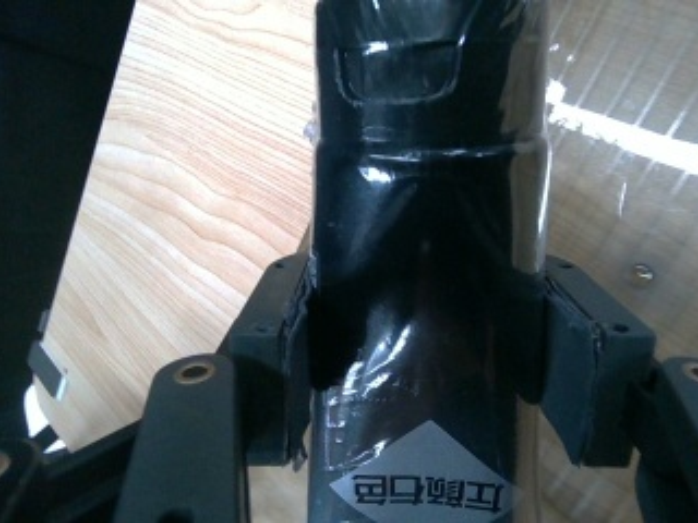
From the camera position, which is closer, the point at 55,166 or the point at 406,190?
the point at 406,190

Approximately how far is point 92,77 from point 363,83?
3.723 ft

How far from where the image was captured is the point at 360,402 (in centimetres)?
7.7

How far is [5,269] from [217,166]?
40.78 inches

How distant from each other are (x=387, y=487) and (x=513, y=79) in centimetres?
6.7

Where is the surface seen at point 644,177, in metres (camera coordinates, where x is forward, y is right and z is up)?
(0.150, 0.098, 0.028)

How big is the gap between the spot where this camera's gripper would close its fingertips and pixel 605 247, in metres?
0.087

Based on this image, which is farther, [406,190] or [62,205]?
[62,205]

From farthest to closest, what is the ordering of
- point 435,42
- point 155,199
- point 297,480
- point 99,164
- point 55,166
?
1. point 55,166
2. point 99,164
3. point 155,199
4. point 297,480
5. point 435,42

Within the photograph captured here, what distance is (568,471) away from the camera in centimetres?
16.6

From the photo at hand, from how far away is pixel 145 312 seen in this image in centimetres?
30.5

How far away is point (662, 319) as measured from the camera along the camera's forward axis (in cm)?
14.9

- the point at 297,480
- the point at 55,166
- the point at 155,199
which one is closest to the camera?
the point at 297,480

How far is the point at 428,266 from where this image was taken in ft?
0.237

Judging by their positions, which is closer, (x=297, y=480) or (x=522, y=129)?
(x=522, y=129)

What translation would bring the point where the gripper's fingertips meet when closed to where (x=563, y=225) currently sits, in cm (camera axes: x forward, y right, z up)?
(5.4, 6.1, 1.9)

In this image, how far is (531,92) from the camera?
0.071 meters

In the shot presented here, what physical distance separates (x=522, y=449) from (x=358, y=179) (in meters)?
0.052

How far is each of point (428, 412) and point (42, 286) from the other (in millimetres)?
1264

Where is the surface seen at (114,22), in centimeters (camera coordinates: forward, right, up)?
(99.1, -47.6, 48.7)

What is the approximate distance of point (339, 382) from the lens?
0.079 meters

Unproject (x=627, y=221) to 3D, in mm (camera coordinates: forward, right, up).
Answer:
(154, 94, 14)

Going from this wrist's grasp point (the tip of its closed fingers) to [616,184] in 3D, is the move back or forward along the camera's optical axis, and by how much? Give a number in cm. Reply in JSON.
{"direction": "forward", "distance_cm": 4.4}

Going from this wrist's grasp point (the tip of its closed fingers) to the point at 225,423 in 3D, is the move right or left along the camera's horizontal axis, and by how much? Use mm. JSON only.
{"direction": "left", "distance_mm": 31}

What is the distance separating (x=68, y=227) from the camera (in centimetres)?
110.0

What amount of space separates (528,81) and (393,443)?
0.197 ft

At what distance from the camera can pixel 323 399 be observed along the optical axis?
81 millimetres
